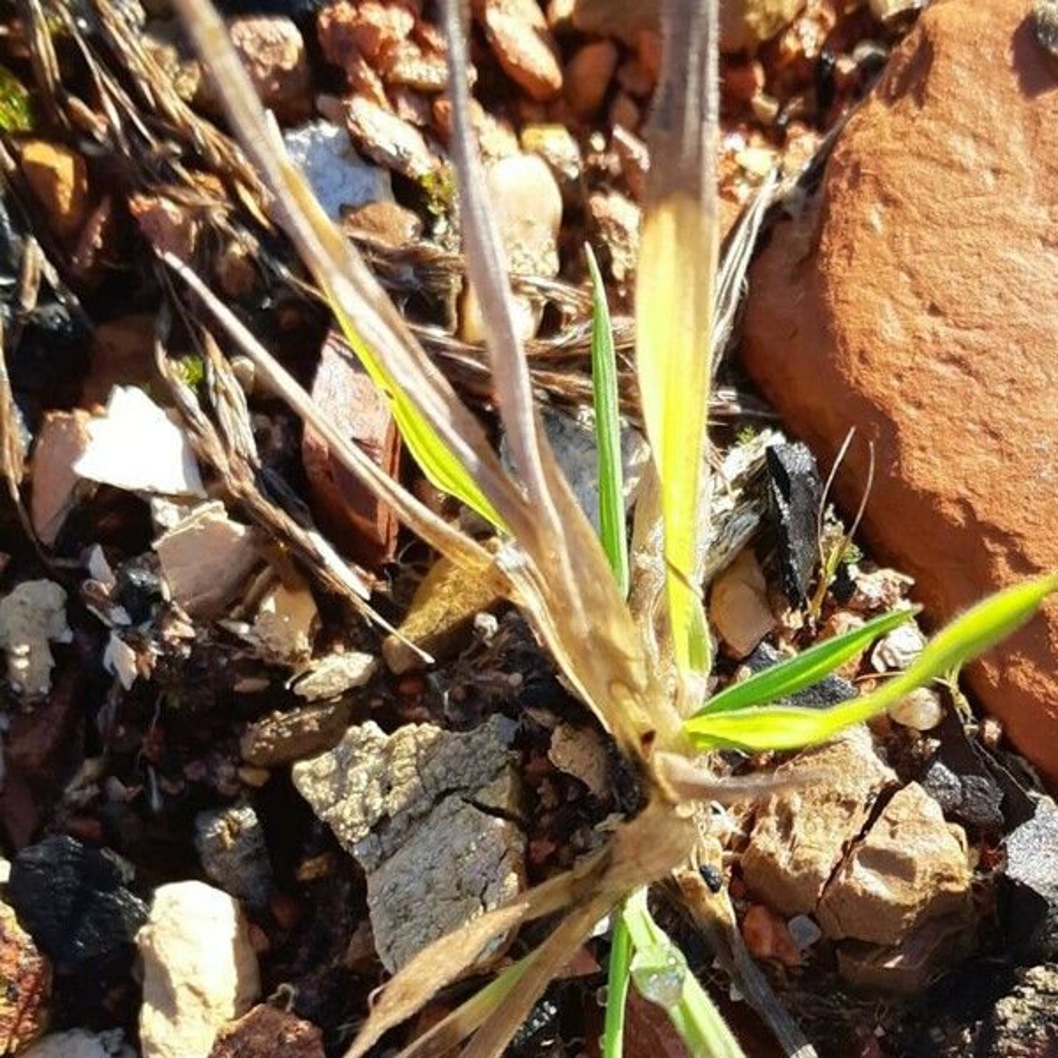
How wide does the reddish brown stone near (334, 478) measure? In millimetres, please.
In reality, the reddish brown stone near (334, 478) is 8 mm wide.

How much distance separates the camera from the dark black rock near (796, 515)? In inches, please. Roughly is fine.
The z-distance from the camera to the dark black rock near (796, 515) is 7 in.

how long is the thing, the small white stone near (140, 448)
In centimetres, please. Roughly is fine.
The physical length of the small white stone near (140, 448) comes to roughly 1 cm.

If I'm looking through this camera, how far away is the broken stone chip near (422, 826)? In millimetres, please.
The broken stone chip near (422, 826) has a depth from the camera of 179 mm.

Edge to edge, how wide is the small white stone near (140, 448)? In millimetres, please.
The small white stone near (140, 448) measures 8 mm across.

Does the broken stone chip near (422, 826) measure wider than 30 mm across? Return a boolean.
False

